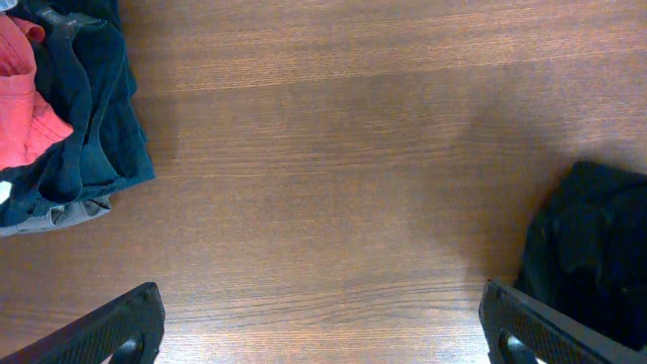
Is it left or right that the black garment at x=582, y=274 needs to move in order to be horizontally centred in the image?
left

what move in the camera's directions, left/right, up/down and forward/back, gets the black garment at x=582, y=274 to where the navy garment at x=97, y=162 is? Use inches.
left by 19.3, up by 4.5, back by 0.4

